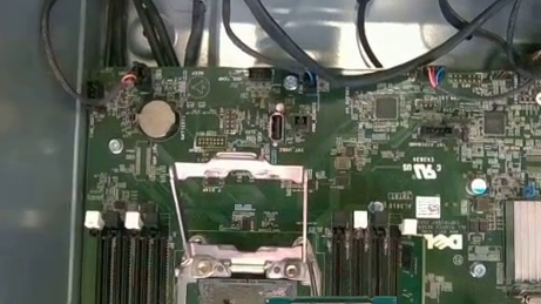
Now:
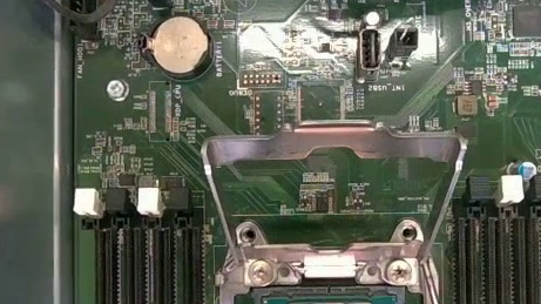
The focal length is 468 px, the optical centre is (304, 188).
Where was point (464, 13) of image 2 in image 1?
[345, 102]
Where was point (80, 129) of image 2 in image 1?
[90, 171]
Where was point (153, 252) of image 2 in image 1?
[134, 253]
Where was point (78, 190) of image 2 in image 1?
[87, 212]
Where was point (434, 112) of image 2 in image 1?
[322, 166]
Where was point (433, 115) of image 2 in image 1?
[321, 169]
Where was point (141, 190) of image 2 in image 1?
[128, 213]
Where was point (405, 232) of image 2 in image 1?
[299, 244]
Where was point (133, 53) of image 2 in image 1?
[126, 121]
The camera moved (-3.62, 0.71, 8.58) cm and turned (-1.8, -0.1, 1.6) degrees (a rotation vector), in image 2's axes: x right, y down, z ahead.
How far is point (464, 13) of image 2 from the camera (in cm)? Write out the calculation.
Match in image 1: (345, 102)
Lens distortion: small
Corrected for the turn = (345, 102) rotated by (1.8, 0.1, -1.6) degrees = (343, 86)
Shift in x = 343 - 464 = -121 px
Pixels from centre = 343 - 304 = 39 px
Depth = (focal length * move right - pixels from centre * move ahead) / shift = (468 * (-3.62) - 39 * 8.58) / (-121) = (-1694.16 - 334.62) / (-121) = -2028.78 / (-121) = 16.8 cm
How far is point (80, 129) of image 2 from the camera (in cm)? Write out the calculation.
Match in image 1: (90, 171)
Lens distortion: small
Corrected for the turn = (90, 171) rotated by (1.8, 0.1, -1.6) degrees = (90, 162)
Shift in y = 162 - 129 = 33 px
Pixels from centre = 162 - 188 = -26 px
Depth = (focal length * move down - pixels from centre * move ahead) / shift = (468 * 0.71 - (-26) * 8.58) / 33 = (332.28 - (-223.08)) / 33 = 555.36 / 33 = 16.8 cm
